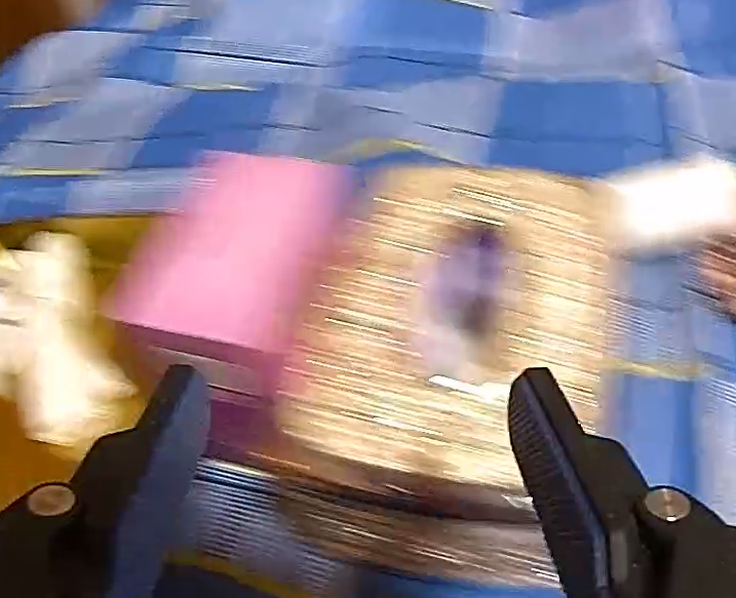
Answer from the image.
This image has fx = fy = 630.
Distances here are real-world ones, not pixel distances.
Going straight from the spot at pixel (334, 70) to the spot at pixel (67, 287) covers 359 millimetres.
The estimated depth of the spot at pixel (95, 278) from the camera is 432 millimetres.
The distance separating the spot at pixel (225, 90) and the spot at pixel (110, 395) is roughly 388 millimetres.
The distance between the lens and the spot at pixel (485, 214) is 262 millimetres.
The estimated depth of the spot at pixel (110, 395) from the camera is 352 millimetres.
